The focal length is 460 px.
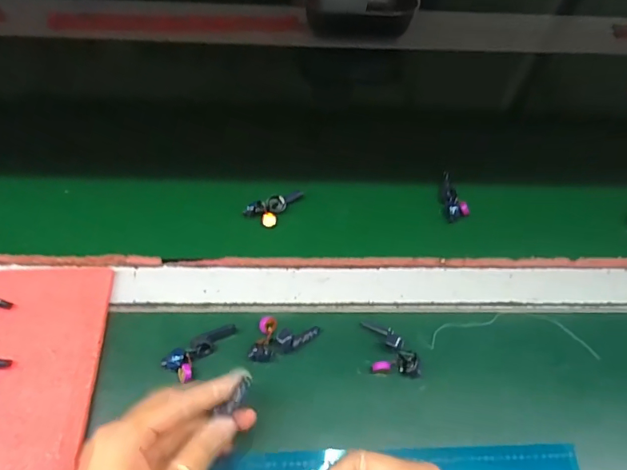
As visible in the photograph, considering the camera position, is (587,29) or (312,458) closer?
(312,458)

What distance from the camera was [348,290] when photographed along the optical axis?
0.37 m

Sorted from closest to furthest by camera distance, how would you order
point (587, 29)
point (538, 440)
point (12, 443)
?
1. point (12, 443)
2. point (538, 440)
3. point (587, 29)

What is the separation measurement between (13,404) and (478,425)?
310mm

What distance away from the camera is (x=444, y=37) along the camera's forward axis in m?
0.61

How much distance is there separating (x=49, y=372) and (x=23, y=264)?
0.11 meters

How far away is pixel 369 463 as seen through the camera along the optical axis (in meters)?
0.25

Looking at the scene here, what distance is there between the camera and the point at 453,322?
0.36 m

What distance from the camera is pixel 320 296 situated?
0.36 meters

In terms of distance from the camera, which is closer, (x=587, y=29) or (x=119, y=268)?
(x=119, y=268)

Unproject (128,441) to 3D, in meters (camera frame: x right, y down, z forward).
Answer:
(-0.092, 0.103, 0.226)

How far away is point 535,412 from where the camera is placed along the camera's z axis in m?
0.33

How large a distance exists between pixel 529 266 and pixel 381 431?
0.625 ft

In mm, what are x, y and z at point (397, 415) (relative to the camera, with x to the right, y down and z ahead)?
(59, 126, 322)

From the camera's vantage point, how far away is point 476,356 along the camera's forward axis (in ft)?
1.14

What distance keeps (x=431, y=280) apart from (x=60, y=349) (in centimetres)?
28.3

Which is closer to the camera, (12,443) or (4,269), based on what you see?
(12,443)

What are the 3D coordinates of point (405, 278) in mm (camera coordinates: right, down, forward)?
(75, 36, 379)

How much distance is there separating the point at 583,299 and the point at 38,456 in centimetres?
41.0

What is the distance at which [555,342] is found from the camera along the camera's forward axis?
0.36 metres

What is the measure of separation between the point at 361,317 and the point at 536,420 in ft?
0.45

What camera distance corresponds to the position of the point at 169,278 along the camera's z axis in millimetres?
363

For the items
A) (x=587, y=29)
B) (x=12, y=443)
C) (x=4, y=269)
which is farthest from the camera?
(x=587, y=29)
